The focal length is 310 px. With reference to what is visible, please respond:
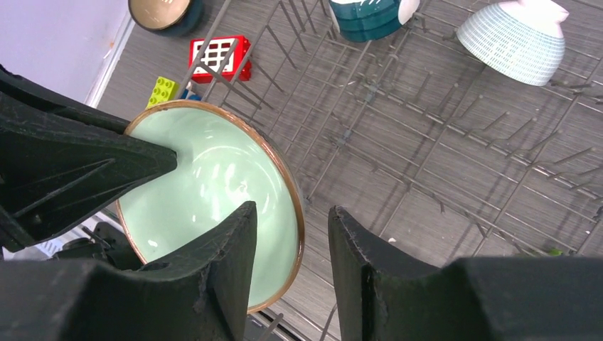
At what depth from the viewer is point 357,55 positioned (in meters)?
0.470

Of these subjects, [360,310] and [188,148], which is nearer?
[360,310]

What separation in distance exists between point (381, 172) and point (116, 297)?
1.426 ft

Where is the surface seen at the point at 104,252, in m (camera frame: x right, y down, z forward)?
(-0.284, 0.115, 0.448)

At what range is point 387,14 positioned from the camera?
354 millimetres

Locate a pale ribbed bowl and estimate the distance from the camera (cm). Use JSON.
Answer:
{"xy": [515, 39], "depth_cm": 30.4}

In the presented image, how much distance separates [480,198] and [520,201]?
0.050 meters

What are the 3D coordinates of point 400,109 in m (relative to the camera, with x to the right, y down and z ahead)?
(0.150, -0.094, 0.448)

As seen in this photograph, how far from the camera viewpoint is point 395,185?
17.38 inches

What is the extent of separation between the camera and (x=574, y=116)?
0.392 metres

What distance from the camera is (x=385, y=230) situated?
0.440m

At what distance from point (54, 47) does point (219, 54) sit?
1.083ft

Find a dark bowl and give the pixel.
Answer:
(163, 11)

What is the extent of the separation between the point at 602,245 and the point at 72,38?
35.33 inches

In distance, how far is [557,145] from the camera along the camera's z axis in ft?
1.294

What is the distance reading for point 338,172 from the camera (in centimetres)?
46.3

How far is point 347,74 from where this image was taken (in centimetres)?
47.2

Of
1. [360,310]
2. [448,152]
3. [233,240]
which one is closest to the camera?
[360,310]

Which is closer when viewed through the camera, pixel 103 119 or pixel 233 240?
pixel 233 240
